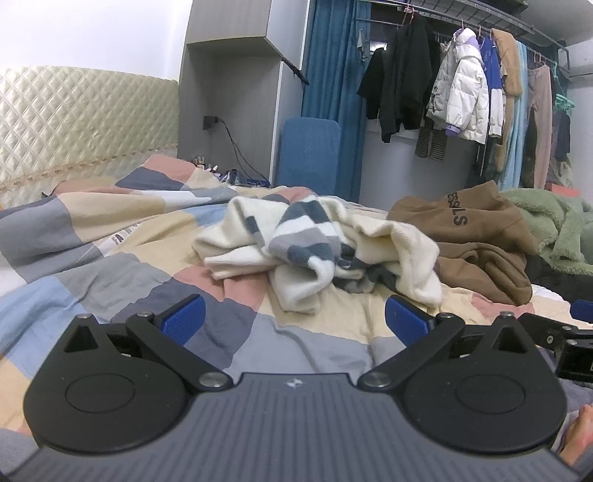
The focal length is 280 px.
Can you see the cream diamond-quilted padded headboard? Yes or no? yes
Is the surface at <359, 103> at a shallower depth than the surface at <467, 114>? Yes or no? no
